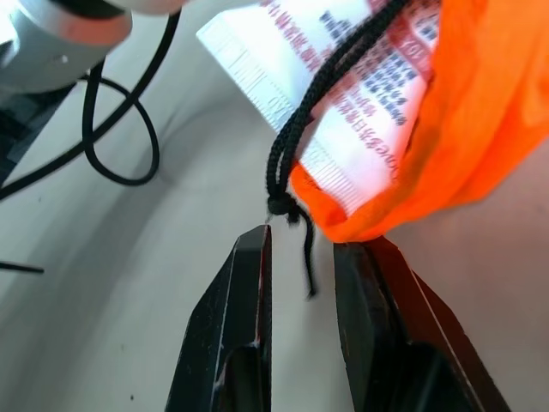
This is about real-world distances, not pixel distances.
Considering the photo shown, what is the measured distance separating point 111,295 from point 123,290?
0.039 ft

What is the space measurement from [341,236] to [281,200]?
20mm

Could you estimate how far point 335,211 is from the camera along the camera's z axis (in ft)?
0.279

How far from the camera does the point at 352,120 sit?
0.089m

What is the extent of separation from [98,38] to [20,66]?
3.6cm

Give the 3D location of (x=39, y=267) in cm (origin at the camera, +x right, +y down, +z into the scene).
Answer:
(-19.0, 5.1, 27.8)

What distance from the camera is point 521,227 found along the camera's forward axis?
96 millimetres

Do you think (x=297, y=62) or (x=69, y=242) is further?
(x=69, y=242)

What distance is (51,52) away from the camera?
0.442 feet

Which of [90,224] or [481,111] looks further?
[90,224]

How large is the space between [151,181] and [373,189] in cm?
19.3

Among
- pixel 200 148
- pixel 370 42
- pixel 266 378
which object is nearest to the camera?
pixel 266 378

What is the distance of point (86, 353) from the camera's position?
0.189 meters

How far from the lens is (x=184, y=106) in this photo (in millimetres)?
271

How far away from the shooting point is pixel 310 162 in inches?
3.56

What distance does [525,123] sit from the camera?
78mm

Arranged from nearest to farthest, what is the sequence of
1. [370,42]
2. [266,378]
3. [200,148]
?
[266,378]
[370,42]
[200,148]

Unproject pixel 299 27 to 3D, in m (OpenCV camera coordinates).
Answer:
(0.009, -0.052, 0.098)

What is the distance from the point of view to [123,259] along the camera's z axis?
214 mm

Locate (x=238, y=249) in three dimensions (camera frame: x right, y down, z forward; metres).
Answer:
(-0.007, 0.010, 0.080)

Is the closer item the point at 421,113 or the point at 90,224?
the point at 421,113

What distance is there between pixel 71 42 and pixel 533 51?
15.2 centimetres
